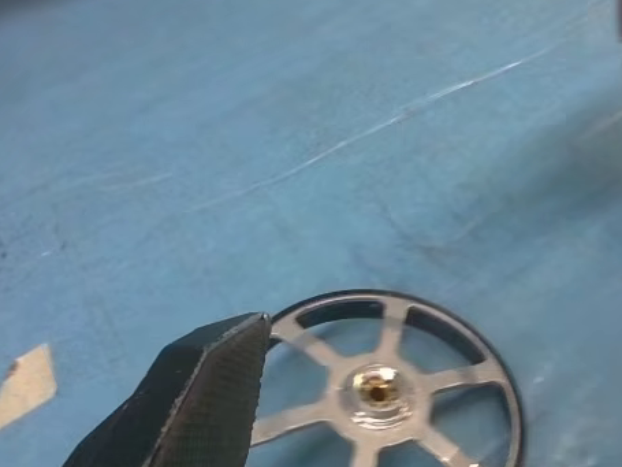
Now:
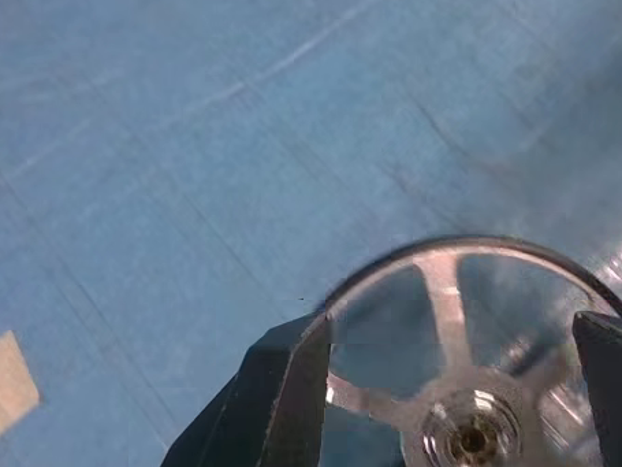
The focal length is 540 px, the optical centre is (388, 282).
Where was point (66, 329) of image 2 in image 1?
[88, 344]
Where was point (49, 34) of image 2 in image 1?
[129, 147]
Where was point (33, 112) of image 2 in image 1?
[104, 196]
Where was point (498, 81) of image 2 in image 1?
[441, 191]
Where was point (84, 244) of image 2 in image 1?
[117, 286]
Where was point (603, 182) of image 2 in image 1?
[512, 264]
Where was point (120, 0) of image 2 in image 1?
[183, 128]
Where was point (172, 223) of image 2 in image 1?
[185, 275]
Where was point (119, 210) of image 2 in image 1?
[148, 264]
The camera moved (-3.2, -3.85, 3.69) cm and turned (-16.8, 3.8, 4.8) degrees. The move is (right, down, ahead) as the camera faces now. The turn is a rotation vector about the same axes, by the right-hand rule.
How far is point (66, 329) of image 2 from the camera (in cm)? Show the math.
Match in image 1: (88, 344)
Lens distortion: small
With the camera's turn undone = (88, 344) rotated by (16.8, -3.8, -4.8) degrees = (38, 212)
Shift in y = 212 - 329 = -117 px
Pixels from centre = 212 - 282 = -70 px
Depth = (focal length × move down - pixels from centre × move ahead) / shift = (540 × (-3.85) - (-70) × 3.69) / (-117) = (-2079 - (-258.3)) / (-117) = -1820.7 / (-117) = 15.6 cm
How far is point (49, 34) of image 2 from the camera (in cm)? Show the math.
Match in image 1: (129, 147)
Lens distortion: too large to triangulate
Depth ≈ 18.9 cm
